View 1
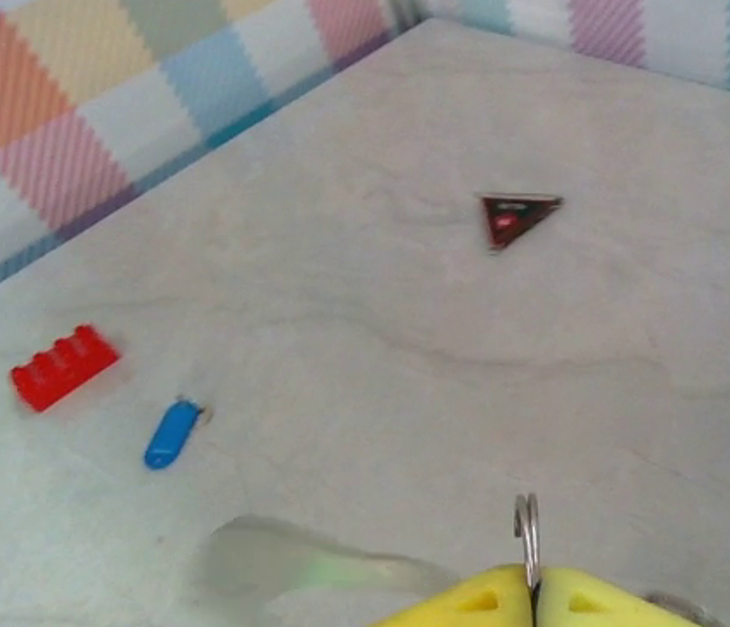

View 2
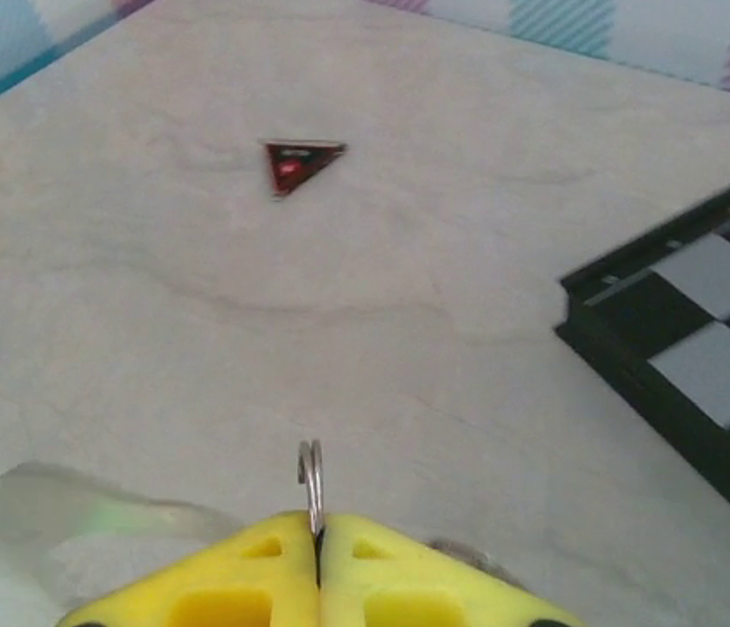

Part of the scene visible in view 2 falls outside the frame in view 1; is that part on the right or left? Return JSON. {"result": "right"}
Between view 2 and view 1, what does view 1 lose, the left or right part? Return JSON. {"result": "right"}
